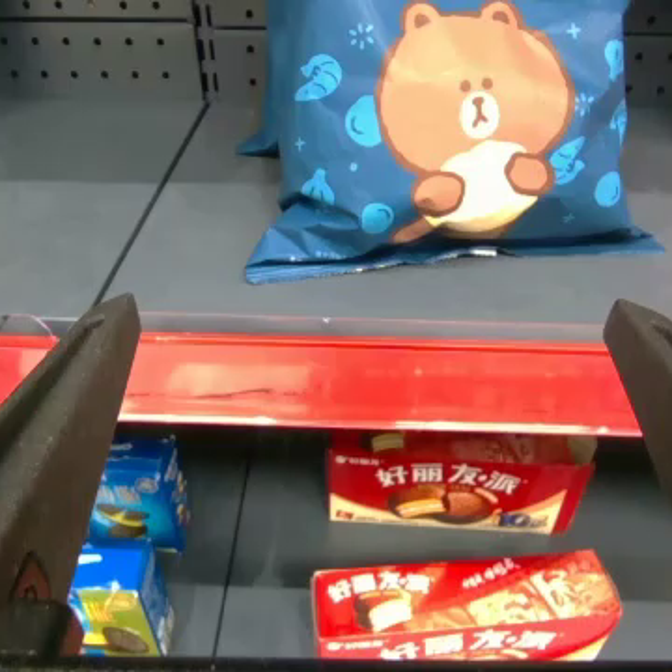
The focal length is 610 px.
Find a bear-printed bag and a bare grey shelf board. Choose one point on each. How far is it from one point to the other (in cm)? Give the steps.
Bear-printed bag: at (445, 120), depth ≈ 26.3 cm
Bare grey shelf board: at (292, 544), depth ≈ 63.4 cm
Offset in the image plane ≈ 32.3 cm
Depth offset = 63.4 − 26.3 = 37.1 cm
Straight-line distance = √(offset in the image plane² + depth offset²) = √(32.3² + 37.1²) = 49.2 cm
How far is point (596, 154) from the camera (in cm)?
29.0
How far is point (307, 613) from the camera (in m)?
0.584
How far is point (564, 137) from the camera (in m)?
0.280
